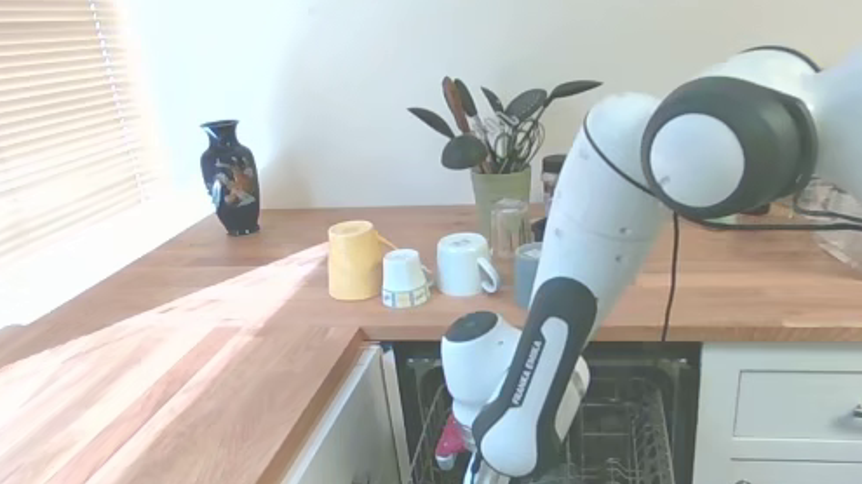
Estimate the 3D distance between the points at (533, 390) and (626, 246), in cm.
17.5
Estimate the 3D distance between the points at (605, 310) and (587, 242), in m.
0.070
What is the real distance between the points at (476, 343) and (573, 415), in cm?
13.7
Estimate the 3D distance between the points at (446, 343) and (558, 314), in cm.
20.0
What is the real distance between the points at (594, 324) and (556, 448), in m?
0.154
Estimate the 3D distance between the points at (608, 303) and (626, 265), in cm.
4.0
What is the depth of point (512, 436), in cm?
73.4
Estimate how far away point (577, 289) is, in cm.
65.8
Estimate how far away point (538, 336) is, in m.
0.686
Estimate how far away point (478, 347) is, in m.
0.811
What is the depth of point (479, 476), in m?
0.862
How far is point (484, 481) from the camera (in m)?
0.856
